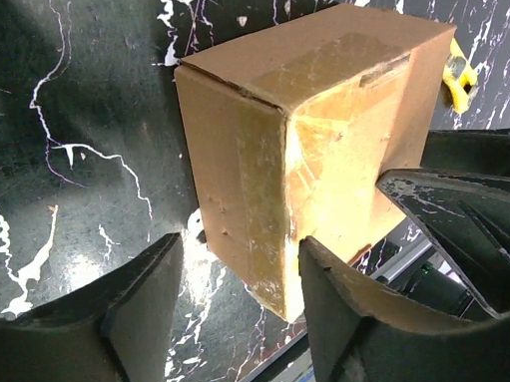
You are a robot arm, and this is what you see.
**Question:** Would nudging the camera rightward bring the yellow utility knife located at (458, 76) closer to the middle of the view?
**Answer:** yes

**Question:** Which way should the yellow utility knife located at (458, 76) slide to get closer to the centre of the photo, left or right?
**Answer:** left

